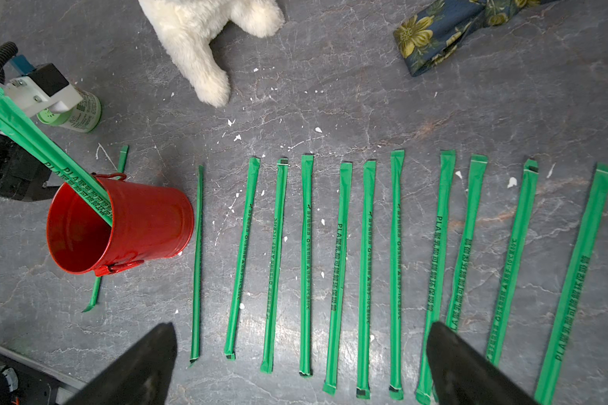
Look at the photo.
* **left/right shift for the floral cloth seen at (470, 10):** 161 millimetres to the right
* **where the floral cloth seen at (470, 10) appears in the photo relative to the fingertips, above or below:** above
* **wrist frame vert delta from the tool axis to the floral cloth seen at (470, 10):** 119 millimetres up
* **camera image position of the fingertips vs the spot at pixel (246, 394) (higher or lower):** higher
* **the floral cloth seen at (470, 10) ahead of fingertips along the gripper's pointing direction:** 242 millimetres
